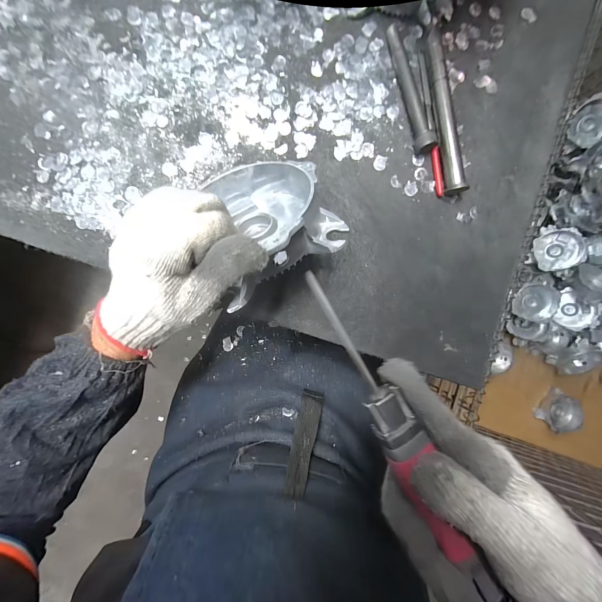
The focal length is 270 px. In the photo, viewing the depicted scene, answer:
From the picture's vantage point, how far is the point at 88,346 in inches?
8.47

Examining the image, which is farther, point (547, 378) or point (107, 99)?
point (547, 378)

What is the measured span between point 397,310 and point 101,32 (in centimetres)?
46.2

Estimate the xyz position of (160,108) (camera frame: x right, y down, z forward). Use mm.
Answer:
(-160, -219, 310)

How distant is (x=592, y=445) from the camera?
3.869 ft

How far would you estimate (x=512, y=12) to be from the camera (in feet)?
1.109

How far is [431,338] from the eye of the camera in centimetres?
32.0

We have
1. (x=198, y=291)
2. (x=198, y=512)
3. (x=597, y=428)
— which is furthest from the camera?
(x=597, y=428)

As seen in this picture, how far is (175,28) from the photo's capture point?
1.028 feet

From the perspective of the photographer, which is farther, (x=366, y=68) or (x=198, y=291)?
(x=366, y=68)

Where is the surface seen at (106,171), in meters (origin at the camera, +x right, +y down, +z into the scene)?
(-0.217, -0.145, 0.304)

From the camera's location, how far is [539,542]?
14.9 cm

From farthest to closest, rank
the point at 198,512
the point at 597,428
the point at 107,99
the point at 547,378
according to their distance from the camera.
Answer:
the point at 597,428, the point at 547,378, the point at 107,99, the point at 198,512

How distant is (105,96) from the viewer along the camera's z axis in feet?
1.006

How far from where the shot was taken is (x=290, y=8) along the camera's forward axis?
0.322 m

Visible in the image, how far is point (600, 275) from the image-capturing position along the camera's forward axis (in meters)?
0.895

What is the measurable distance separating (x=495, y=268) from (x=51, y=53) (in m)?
0.565

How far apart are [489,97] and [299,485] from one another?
497 mm

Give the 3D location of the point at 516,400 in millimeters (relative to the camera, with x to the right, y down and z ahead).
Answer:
(788, 364, 995)

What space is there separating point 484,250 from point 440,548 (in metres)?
0.298

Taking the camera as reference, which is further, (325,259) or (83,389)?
(325,259)

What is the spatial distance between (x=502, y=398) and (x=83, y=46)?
4.556 ft

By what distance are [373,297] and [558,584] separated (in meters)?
0.238
